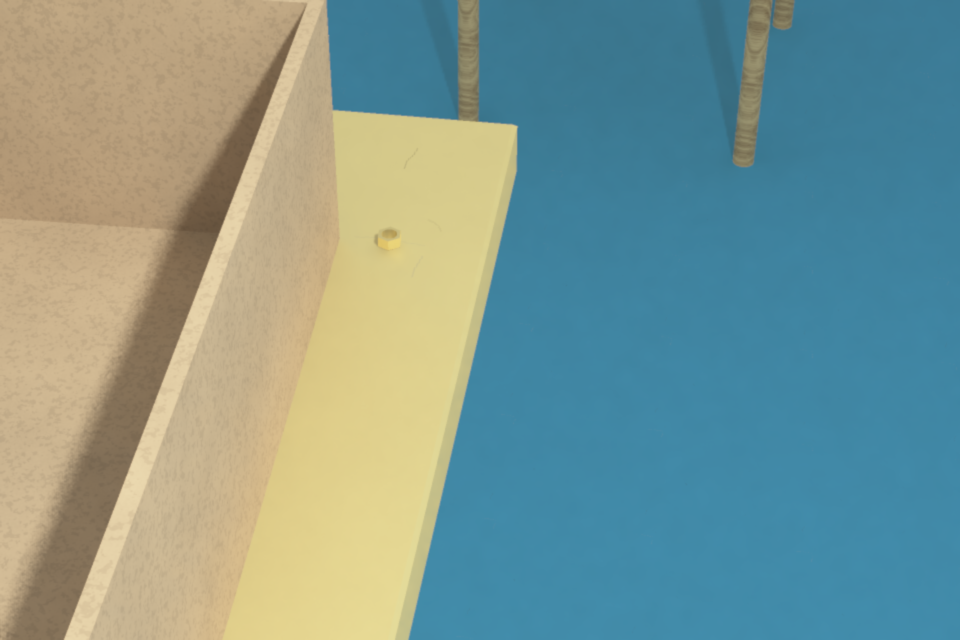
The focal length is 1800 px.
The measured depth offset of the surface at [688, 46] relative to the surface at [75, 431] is 1943 millimeters.
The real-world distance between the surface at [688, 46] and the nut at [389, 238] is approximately 1907 millimeters.
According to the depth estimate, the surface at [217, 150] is 766 millimeters from the camera.
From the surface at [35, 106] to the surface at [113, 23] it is 58 millimeters.
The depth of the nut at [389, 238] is 795 millimeters.
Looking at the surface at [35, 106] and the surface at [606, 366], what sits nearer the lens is the surface at [35, 106].
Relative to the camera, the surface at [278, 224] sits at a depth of 659 millimeters.
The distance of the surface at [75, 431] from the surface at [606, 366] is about 1408 millimeters.
